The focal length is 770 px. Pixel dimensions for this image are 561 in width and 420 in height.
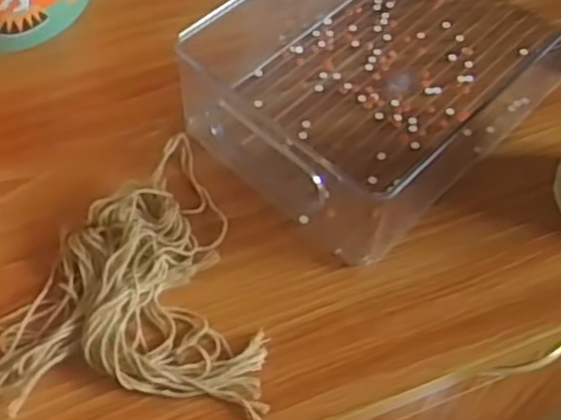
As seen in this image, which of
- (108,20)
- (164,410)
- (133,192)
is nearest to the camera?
(164,410)

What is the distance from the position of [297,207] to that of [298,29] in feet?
0.491

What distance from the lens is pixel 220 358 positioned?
1.317ft

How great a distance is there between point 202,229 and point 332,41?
0.558 feet

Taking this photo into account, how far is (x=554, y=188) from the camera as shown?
466 millimetres

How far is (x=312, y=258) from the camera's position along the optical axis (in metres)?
0.444

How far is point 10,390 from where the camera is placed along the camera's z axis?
37.9 cm

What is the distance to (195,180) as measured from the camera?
0.463m

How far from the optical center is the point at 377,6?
21.59 inches

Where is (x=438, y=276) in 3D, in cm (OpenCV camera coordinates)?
(9.3, 3.9, 46.0)

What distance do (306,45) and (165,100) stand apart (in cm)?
10.4

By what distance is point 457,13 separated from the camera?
0.553 metres

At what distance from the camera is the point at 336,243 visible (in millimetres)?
441

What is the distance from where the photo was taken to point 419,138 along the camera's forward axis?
48.2 centimetres

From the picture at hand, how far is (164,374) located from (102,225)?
9.3 cm

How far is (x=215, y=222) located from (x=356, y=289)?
0.290 feet

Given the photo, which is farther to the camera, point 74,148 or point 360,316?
point 74,148

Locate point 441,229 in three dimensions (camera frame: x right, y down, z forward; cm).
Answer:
(9.6, 1.2, 46.2)

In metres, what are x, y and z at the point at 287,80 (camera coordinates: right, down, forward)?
(0.005, -0.085, 0.505)

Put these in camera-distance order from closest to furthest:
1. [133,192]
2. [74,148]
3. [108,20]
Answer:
[133,192], [74,148], [108,20]

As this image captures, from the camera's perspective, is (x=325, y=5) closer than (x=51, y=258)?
No

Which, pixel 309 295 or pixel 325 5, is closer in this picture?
pixel 309 295

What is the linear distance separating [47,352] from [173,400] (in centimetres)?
6.9
